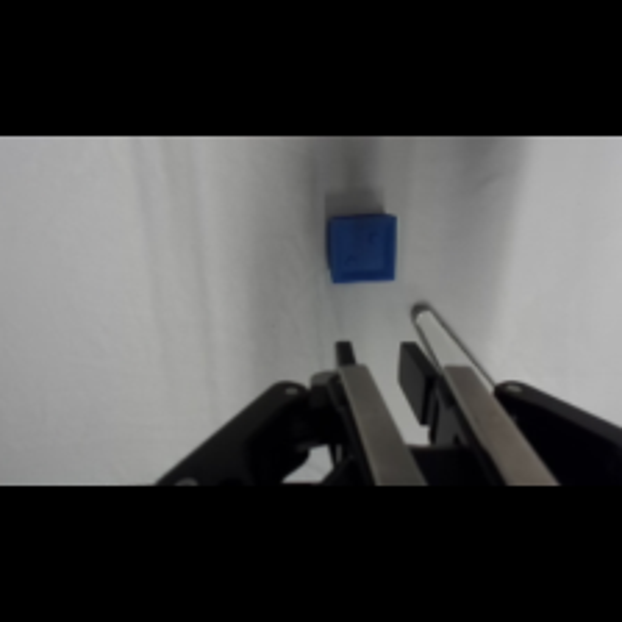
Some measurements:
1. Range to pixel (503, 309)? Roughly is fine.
About 36 centimetres.
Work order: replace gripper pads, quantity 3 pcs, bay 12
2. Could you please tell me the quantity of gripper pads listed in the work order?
3 pcs
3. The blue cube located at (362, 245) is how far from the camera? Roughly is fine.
About 29 centimetres.
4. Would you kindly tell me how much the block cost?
I'm sorry, but the photo can't tell me what the block cost.
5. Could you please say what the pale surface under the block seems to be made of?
It seems to be made of fabric, such as a cloth with soft creases.
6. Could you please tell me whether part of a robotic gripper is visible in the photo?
Yes, part of a robotic gripper is visible.
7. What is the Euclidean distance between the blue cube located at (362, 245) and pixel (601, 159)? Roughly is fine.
About 24 centimetres.
